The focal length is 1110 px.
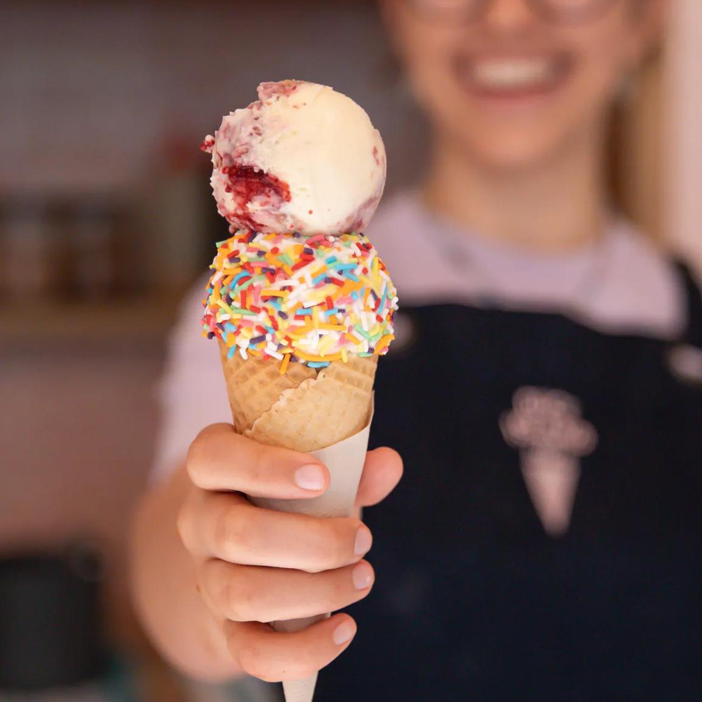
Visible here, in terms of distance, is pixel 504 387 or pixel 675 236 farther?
pixel 675 236

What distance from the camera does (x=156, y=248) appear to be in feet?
4.75

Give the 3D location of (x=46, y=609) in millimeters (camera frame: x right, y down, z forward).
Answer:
(-350, 298, 1270)

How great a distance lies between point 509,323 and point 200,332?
0.92ft

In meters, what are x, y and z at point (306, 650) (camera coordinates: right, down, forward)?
(-0.02, 0.10, 0.38)

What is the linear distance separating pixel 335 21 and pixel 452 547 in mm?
1001

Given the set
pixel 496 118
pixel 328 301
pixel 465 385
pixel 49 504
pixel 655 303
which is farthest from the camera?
pixel 49 504

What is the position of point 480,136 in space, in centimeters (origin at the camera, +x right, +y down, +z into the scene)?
(10, -16, 83)

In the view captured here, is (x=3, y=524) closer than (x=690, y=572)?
No

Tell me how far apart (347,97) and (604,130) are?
1.05 meters

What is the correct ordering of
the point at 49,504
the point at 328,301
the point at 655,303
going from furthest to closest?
the point at 49,504 > the point at 655,303 > the point at 328,301

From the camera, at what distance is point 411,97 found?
44.0 inches

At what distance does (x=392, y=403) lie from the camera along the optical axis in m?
0.58

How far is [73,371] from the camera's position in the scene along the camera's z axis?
1587 mm

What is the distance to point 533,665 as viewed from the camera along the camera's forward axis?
2.54 ft

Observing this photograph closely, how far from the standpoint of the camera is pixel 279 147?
0.39m

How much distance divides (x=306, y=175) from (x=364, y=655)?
0.39m

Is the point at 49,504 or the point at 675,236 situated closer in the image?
the point at 675,236

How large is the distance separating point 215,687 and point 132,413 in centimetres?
43

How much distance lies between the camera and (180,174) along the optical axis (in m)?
1.42

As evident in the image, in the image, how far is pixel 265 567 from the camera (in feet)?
1.28

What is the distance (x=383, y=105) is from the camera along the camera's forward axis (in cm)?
148

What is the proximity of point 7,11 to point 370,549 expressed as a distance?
4.28ft
